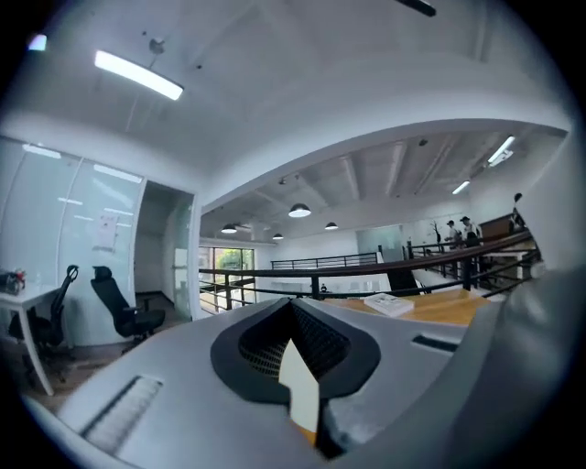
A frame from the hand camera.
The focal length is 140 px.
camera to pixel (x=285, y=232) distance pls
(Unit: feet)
26.2 ft
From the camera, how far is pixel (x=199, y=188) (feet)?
7.4 ft
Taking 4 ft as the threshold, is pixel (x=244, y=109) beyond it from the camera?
yes
